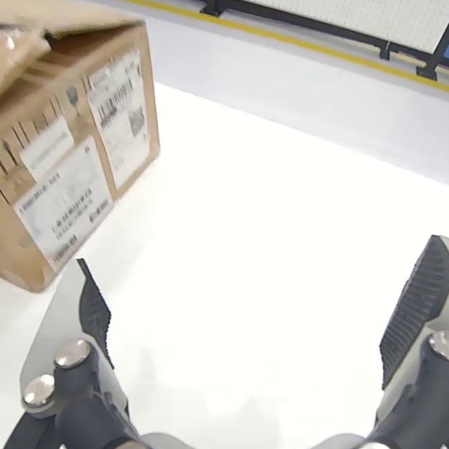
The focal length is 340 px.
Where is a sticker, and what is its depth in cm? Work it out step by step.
Position in the image: (60, 211)
Opposite edges: (32, 239), (103, 174)
Span in pixels = √((103 − 32)² + (239 − 174)²) = 96 px
Physical span ≈ 8.7 cm
Distance from the camera = focal length × physical span ÷ span in pixels = 340 × 8.7 ÷ 96 = 30.8 cm
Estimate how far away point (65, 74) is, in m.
0.25
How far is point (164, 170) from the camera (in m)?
0.42
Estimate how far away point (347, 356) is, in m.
0.31
